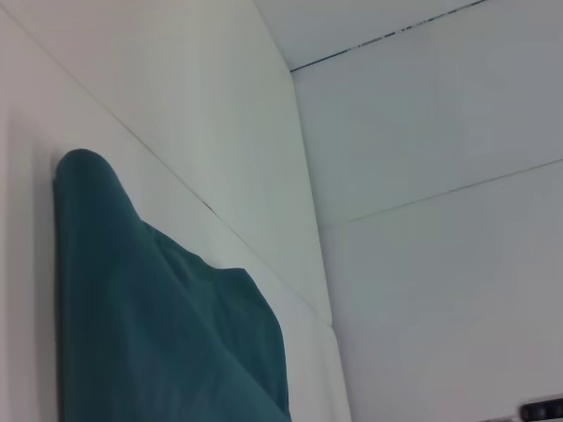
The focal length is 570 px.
**is pixel (x=524, y=56) further away than 50cm from cam
Write 1 for yes and 0 for no.**
1

**what is distance of pixel (x=124, y=8) to the camera**
51.2cm

**What depth would a depth sensor at the camera report for pixel (x=355, y=239)?**
101.5cm

**Pixel (x=140, y=39) — depth?**
52.8cm

**Check which of pixel (x=34, y=195) and pixel (x=398, y=296) is farther from the camera.**
Pixel (x=398, y=296)

**How far into the scene is pixel (x=401, y=281), counting from the camera?**
95.1cm

